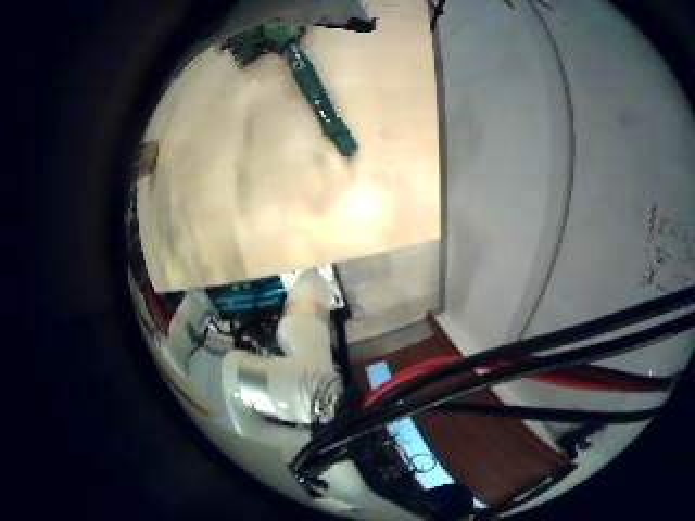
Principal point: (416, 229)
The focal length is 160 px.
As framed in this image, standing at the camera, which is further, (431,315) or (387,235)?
(431,315)

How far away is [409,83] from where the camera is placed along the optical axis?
0.974 feet

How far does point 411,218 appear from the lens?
15.81 inches

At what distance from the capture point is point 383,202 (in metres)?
0.359

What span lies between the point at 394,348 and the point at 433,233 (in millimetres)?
1525

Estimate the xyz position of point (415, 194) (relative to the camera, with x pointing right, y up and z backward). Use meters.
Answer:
(-0.008, 0.085, -0.387)

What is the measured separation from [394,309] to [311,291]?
1.299 metres

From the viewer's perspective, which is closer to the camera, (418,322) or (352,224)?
(352,224)

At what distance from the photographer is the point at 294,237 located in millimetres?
294

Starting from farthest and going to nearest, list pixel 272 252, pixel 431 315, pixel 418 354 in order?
pixel 431 315
pixel 418 354
pixel 272 252

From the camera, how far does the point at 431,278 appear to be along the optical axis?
58.98 inches

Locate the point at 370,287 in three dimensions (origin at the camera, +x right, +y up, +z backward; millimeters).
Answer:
(-397, -474, -1255)

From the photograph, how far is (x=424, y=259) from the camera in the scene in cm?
139.5

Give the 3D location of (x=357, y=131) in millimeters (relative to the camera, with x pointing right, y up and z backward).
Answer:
(-126, 200, -289)

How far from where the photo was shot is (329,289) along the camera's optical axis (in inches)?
14.48

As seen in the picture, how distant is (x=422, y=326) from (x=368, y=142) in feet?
5.761

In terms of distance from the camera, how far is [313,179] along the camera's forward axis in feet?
0.929

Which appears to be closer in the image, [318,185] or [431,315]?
[318,185]

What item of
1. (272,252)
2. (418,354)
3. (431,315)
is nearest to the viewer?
(272,252)

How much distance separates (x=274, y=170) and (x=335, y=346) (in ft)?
2.457

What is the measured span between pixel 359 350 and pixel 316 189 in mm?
1757

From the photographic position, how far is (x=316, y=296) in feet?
0.958

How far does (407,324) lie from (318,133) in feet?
5.814
